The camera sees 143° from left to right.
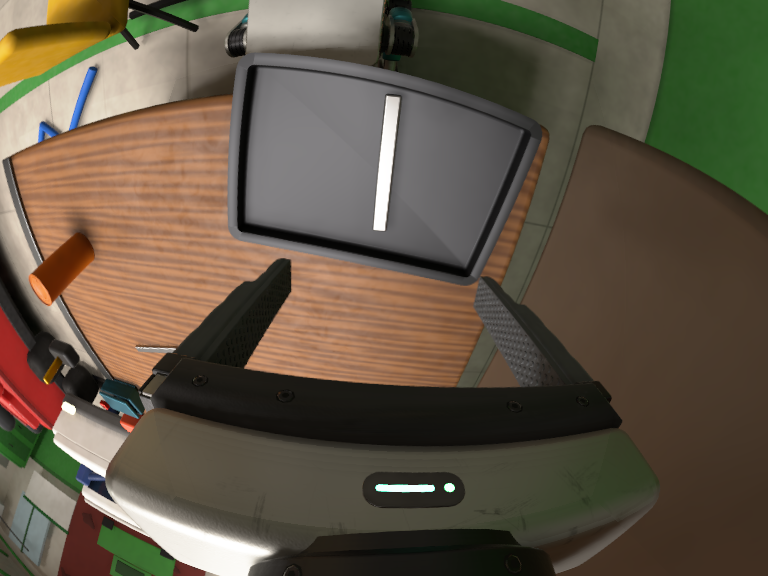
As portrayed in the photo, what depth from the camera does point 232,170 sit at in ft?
1.356

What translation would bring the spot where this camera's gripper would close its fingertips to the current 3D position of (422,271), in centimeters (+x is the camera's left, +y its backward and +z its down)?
(-6.6, -32.0, -2.5)

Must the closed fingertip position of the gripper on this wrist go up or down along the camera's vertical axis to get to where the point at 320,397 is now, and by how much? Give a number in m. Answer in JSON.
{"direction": "down", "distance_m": 0.030}

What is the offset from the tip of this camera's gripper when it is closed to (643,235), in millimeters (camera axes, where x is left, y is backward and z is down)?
(-244, -7, -47)

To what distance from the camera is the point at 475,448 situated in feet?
0.193

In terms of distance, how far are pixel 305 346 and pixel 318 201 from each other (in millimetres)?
363

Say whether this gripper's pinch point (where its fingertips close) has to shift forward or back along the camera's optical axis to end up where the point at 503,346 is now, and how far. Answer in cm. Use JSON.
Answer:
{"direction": "back", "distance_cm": 5.2}

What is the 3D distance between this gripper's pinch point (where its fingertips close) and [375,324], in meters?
0.449

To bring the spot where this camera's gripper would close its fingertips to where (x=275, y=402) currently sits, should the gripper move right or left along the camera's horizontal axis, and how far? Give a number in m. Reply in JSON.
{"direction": "left", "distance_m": 0.027}

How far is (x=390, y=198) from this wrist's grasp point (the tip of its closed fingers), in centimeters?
30.0

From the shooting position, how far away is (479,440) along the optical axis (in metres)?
0.062

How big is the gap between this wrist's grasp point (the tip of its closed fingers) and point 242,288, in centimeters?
9.6

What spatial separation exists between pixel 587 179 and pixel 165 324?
936mm

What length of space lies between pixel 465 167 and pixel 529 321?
1.183ft

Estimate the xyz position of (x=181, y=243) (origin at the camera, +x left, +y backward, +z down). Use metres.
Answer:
(0.409, -0.525, -0.090)

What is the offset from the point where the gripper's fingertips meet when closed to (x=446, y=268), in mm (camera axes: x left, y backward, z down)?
(-111, -333, -32)

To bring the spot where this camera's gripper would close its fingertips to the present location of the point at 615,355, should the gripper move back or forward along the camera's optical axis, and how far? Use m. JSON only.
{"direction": "forward", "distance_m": 0.036}

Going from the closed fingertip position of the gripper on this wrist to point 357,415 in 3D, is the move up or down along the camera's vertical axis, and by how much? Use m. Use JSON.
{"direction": "down", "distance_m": 0.032}

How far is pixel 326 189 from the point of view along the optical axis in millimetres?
464

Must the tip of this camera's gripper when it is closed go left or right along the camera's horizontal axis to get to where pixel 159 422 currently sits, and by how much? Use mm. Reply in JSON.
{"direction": "left", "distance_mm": 51}
